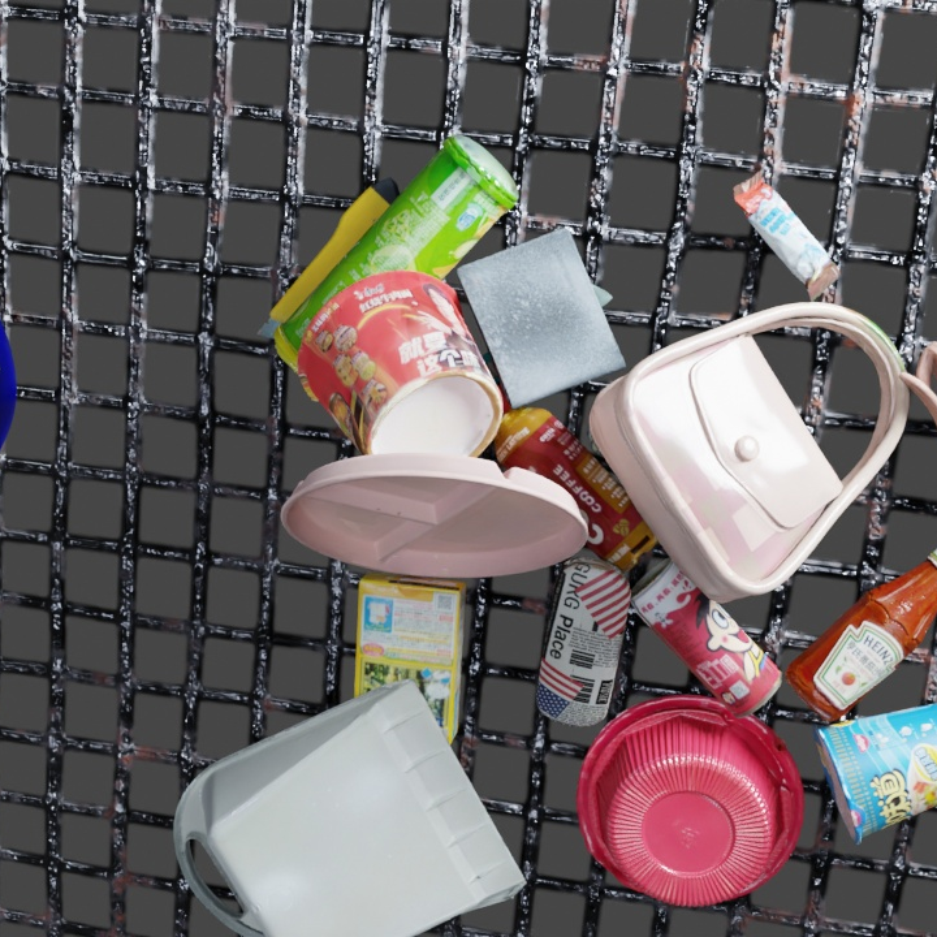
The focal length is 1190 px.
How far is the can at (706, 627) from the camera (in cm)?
96.5
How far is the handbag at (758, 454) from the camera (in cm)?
90.6
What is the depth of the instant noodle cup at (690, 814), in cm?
99.0
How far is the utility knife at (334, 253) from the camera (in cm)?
96.3
